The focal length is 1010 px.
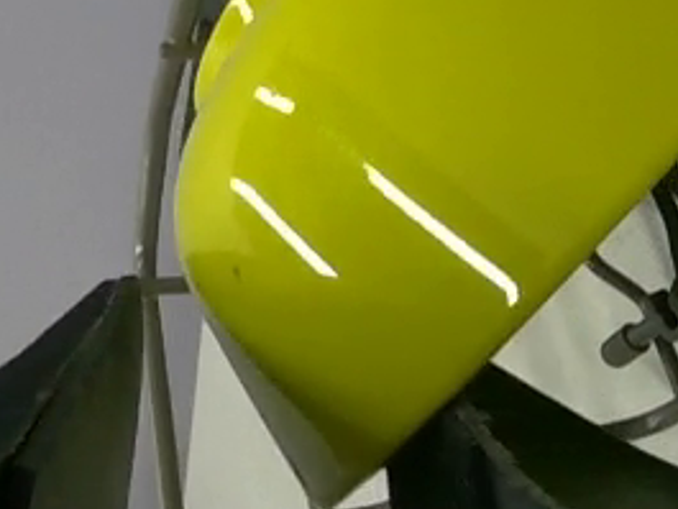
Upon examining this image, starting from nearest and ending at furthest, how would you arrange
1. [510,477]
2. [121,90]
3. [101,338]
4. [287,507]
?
[510,477], [101,338], [287,507], [121,90]

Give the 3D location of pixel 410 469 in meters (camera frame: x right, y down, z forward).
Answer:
(0.008, 0.024, 0.116)

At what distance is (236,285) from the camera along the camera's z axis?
4.28 inches

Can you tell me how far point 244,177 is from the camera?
10.6 centimetres

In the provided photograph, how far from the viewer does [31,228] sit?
0.552 metres

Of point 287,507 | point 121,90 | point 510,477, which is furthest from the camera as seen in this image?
point 121,90

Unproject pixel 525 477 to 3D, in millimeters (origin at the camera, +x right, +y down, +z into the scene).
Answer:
(14, 17, 81)

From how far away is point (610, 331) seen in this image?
0.745 ft

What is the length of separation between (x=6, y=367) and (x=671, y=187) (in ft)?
0.446

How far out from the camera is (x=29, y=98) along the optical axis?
20.48 inches

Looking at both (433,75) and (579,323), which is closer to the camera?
(433,75)

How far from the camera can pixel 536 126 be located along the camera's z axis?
0.094 metres

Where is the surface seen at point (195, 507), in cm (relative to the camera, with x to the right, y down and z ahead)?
(-8.1, 14.1, 57.5)

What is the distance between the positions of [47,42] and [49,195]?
0.286 ft

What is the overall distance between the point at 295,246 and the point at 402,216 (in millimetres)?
12

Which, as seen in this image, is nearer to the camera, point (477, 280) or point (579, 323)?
point (477, 280)

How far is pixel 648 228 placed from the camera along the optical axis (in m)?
0.214

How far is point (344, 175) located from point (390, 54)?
1.3cm

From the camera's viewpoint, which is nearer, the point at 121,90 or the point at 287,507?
the point at 287,507

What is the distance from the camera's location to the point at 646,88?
3.65 inches

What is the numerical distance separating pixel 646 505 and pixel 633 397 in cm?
15.0

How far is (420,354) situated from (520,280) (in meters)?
0.013

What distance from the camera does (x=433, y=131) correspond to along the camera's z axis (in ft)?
0.318
